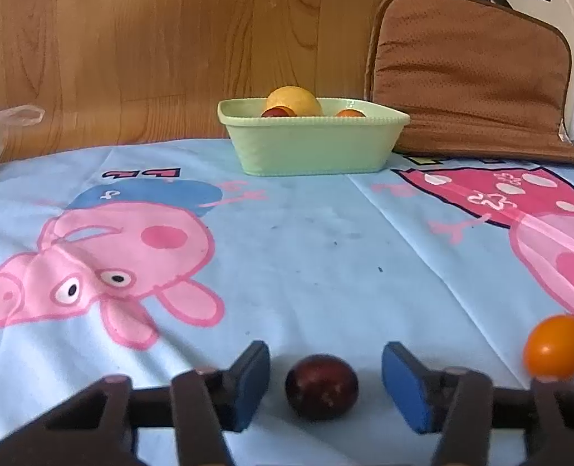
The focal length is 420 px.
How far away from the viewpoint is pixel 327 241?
0.26m

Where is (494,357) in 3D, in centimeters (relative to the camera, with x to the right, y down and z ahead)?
(9.3, 5.6, 16.4)

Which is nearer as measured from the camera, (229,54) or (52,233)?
(52,233)

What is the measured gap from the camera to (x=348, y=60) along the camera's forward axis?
54.1 centimetres

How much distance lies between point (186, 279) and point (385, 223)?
0.460 ft

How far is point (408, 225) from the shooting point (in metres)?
0.28

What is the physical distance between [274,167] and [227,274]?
15.9 centimetres

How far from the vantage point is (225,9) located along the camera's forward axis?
18.67 inches

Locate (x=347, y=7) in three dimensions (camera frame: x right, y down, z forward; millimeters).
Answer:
(74, -307, 499)

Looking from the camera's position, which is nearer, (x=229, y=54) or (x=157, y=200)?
(x=157, y=200)

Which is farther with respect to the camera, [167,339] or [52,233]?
[52,233]

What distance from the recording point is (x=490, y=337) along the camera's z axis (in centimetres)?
17.6

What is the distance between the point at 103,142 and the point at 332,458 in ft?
1.66

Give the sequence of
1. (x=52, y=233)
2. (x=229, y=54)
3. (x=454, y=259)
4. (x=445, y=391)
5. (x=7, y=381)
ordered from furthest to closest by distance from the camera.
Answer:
(x=229, y=54) > (x=52, y=233) > (x=454, y=259) > (x=7, y=381) > (x=445, y=391)

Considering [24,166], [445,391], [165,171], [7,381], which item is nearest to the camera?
[445,391]

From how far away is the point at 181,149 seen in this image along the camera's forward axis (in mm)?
454

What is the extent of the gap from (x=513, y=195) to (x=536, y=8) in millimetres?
446

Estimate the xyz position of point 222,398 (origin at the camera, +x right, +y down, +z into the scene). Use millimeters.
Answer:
(-18, 43, 103)

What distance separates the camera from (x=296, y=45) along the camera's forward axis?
0.52 meters

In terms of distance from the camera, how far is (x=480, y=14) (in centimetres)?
50.8

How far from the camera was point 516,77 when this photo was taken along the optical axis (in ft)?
1.82

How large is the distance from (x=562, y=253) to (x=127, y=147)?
46.4cm

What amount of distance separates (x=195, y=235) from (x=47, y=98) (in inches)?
16.19
